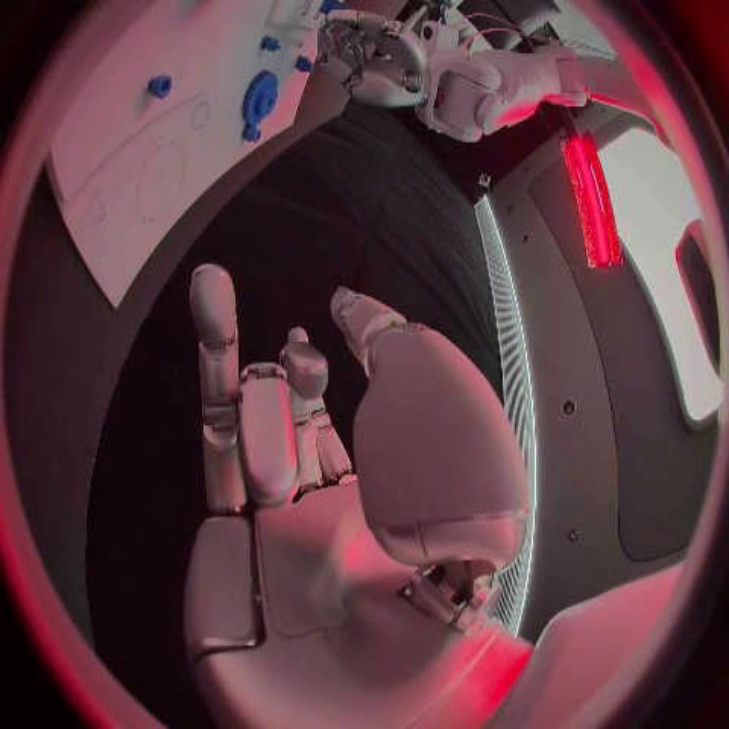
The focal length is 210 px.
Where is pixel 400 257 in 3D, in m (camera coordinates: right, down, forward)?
(0.225, -0.471, 1.049)

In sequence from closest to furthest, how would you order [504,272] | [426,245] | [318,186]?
[318,186], [426,245], [504,272]

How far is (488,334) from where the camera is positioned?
1440 millimetres

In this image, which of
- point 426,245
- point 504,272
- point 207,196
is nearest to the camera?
point 207,196

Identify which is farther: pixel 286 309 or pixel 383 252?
pixel 383 252

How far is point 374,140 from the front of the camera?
1.368m

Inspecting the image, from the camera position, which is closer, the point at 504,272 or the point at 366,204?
the point at 366,204

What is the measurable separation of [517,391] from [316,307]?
1.506m

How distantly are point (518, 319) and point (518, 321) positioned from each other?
0.017 metres

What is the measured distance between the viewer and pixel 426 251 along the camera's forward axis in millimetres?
1229

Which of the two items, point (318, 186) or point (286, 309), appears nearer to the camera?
point (286, 309)

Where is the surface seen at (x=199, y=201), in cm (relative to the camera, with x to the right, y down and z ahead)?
(-20.7, -17.0, 18.4)

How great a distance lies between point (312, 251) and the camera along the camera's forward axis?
745 mm

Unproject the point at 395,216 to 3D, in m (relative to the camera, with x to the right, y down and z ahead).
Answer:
(0.230, -0.749, 1.149)

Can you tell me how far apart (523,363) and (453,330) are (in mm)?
814

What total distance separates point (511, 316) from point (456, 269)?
0.710 m

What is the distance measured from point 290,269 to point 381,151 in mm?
1438

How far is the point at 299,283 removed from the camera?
0.682 metres

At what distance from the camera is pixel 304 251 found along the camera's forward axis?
28.59 inches

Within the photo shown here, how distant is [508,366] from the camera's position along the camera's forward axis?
1.397 m

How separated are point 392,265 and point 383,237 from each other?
148 millimetres

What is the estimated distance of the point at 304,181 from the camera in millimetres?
829

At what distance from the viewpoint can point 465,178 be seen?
243.8 centimetres
